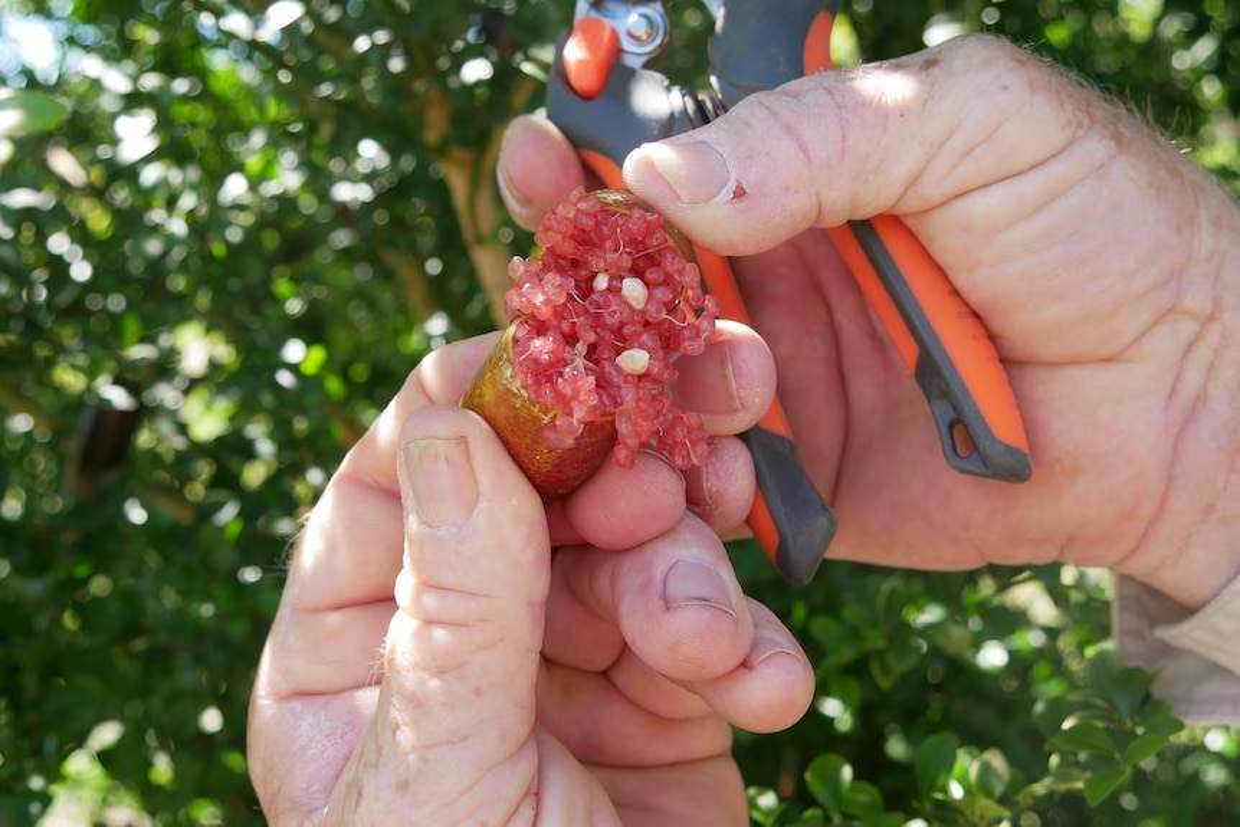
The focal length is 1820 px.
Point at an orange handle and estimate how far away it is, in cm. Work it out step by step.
Location: (941, 348)
Edges: (866, 222), (1019, 481)
Size in pixels = sqrt((1019 - 866)**2 + (481 - 222)**2) = 301 px
Actual size ~ 5.2 cm
Distance = focal length * actual size / size in pixels = 1820 * 5.2 / 301 = 31.4 cm
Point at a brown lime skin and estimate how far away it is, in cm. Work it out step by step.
Location: (535, 414)
Edges: (521, 469), (630, 193)
Size in pixels = sqrt((630 - 521)**2 + (469 - 193)**2) = 297 px
Actual size ~ 4.7 cm
Distance = focal length * actual size / size in pixels = 1820 * 4.7 / 297 = 28.8 cm
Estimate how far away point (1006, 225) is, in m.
0.32
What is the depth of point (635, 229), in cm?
28.5
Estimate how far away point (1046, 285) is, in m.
0.32
